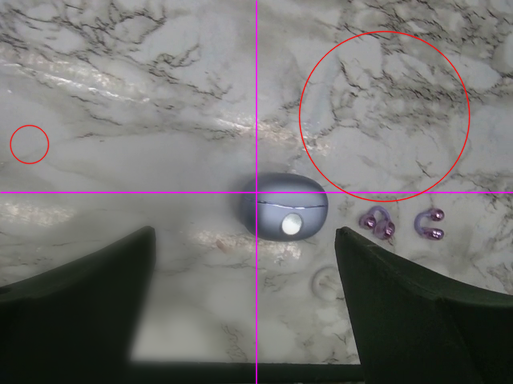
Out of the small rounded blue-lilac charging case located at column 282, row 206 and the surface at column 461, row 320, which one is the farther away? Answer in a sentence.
The small rounded blue-lilac charging case located at column 282, row 206 is more distant.

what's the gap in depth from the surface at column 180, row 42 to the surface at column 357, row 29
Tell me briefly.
4.2 centimetres farther.

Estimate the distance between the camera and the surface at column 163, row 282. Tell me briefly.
Somewhere near 21.5 centimetres.

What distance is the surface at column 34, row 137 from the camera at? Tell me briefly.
17.5 centimetres from the camera.

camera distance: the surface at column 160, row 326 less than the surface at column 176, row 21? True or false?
false

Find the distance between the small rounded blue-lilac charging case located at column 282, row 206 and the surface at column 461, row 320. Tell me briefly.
Just about 14.8 centimetres.

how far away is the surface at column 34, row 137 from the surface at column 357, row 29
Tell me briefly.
approx 22.8 centimetres

